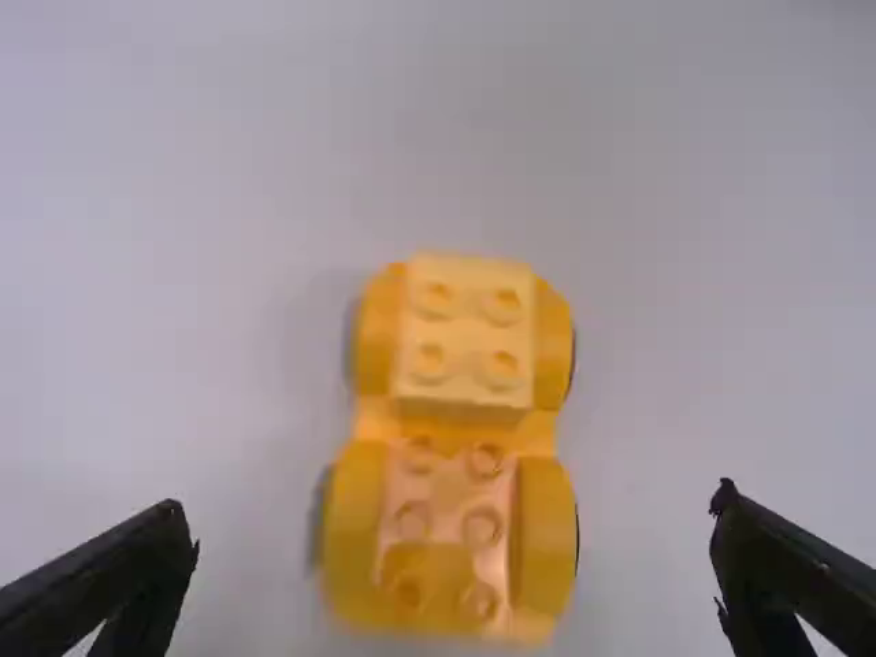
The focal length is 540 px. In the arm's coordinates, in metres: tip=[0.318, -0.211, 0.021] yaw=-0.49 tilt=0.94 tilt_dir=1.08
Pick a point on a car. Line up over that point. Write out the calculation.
Car: pixel (550, 541)
Going straight down, the gripper lands at: (451, 546)
Gap right in the image ≈ 0.022 m
Gap up in the image ≈ 0.001 m
Image right, in the arm's axes = (cos(yaw), sin(yaw)) = (cos(-0.49), sin(-0.49)) = (0.882, -0.471)
Image up, in the arm's axes = (-sin(yaw), cos(yaw)) = (0.471, 0.882)
Move = gap right × image right + gap up × image up = 0.022 × (0.882, -0.471) + 0.001 × (0.471, 0.882) = (0.020, -0.009) m
Goal = tip + move = (0.318, -0.211) + (0.020, -0.009) = (0.338, -0.220) m
Distance to move = √(0.020² + (-0.009)²) = 0.022 m
Already lined up (within 0.02 m)? 0.022 ≥ 0.02, so no
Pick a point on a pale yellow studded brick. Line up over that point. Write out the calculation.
Pale yellow studded brick: pixel (464, 330)
Going straight down, the gripper lands at: (451, 546)
Gap right in the image ≈ 0.003 m
Gap up in the image ≈ 0.048 m
Image right, in the arm's axes = (cos(yaw), sin(yaw)) = (cos(-0.49), sin(-0.49)) = (0.882, -0.471)
Image up, in the arm's axes = (-sin(yaw), cos(yaw)) = (0.471, 0.882)
Move = gap right × image right + gap up × image up = 0.003 × (0.882, -0.471) + 0.048 × (0.471, 0.882) = (0.025, 0.041) m
Goal = tip + move = (0.318, -0.211) + (0.025, 0.041) = (0.343, -0.170) m
Distance to move = √(0.025² + 0.041²) = 0.048 m
Already lined up (within 0.02 m)? 0.048 ≥ 0.02, so no
